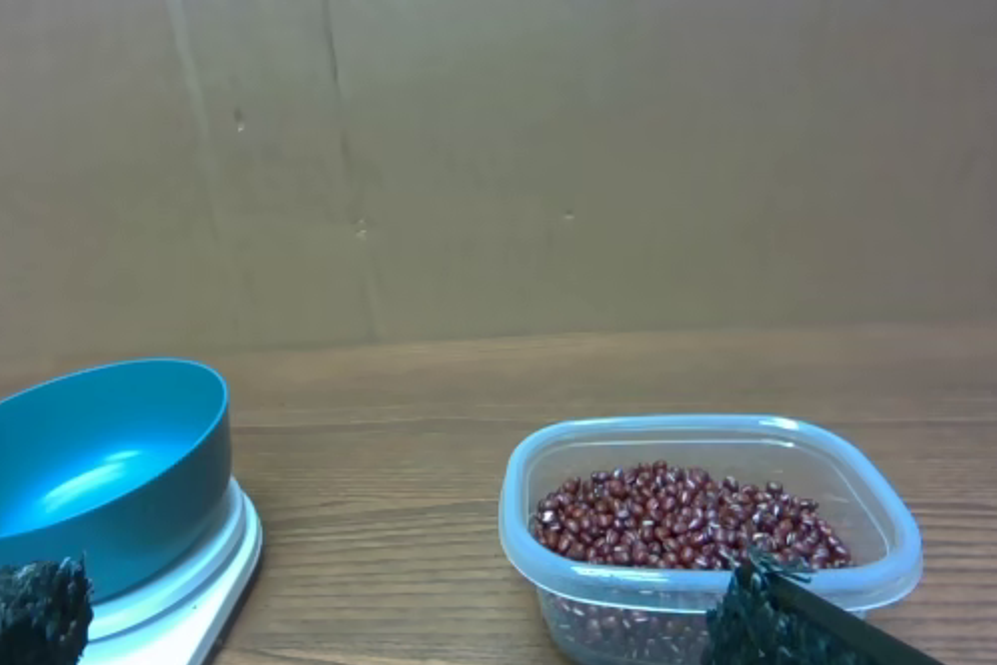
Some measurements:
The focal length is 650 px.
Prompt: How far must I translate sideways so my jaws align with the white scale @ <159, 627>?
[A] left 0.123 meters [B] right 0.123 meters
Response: A

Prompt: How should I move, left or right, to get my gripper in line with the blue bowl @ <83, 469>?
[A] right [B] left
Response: B

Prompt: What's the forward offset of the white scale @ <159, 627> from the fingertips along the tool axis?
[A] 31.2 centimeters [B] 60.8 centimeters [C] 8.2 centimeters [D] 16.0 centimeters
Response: D

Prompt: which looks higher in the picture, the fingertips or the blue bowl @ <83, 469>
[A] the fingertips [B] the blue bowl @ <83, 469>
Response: B

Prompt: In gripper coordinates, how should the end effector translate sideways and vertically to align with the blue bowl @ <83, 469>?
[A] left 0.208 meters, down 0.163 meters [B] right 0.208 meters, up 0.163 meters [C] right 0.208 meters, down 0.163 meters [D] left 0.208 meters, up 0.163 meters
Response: A

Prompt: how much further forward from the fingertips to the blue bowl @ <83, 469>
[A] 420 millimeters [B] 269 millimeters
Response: B

